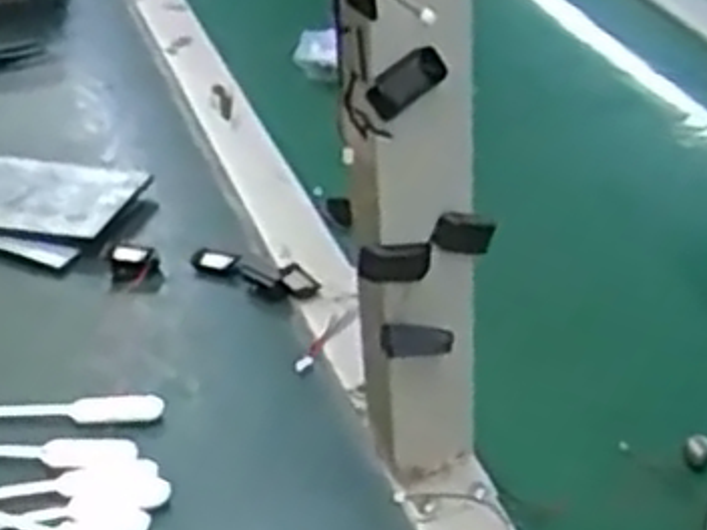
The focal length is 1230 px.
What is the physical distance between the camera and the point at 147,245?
2.335 feet

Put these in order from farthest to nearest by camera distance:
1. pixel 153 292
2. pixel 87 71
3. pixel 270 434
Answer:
pixel 87 71
pixel 153 292
pixel 270 434

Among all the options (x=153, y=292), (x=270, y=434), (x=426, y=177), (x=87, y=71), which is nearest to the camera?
(x=426, y=177)

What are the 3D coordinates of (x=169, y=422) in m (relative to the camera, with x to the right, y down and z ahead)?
(-0.089, 0.076, 0.594)

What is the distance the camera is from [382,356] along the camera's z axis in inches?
20.14

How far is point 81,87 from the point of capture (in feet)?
2.980

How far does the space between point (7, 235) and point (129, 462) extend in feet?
0.701

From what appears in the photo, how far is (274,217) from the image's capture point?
0.745m

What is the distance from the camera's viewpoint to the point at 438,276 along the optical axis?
0.501 m

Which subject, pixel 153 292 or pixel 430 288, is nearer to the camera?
pixel 430 288

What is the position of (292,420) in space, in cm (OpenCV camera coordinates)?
(-3.0, 7.6, 59.7)

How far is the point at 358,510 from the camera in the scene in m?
0.547

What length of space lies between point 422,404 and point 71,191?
0.320m

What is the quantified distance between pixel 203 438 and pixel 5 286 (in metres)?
0.184

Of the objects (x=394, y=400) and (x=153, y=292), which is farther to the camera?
(x=153, y=292)

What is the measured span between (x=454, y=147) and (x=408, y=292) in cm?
6.5

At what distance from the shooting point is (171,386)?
61.6 cm

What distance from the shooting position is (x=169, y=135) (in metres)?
0.848

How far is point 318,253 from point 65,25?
385 mm

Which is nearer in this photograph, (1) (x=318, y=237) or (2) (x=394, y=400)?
(2) (x=394, y=400)

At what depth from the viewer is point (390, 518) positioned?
1.776ft

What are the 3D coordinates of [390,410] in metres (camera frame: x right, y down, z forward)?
(0.016, 0.063, 0.530)

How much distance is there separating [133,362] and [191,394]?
1.62 inches
